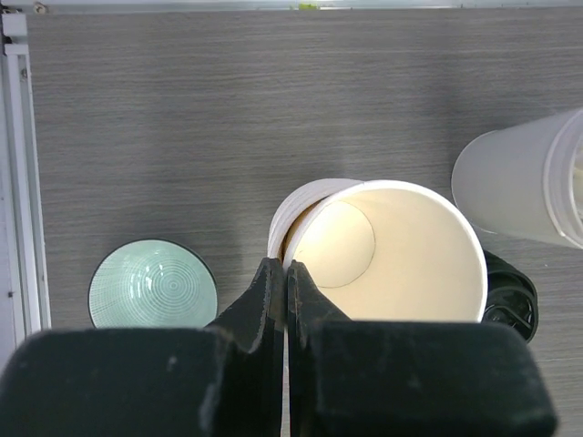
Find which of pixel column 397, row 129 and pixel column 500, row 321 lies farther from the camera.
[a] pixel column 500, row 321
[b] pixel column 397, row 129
b
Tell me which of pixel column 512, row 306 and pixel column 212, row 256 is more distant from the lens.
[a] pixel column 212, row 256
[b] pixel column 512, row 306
a
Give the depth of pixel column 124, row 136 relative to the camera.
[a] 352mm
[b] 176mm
a
